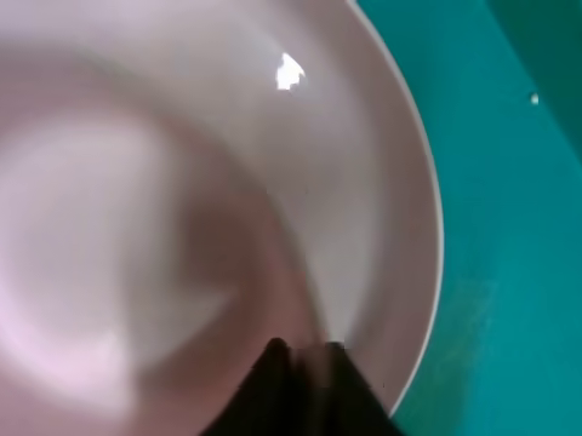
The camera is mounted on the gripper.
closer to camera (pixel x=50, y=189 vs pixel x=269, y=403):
pixel x=269, y=403
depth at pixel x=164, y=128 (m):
0.112
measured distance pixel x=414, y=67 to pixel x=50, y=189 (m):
0.110
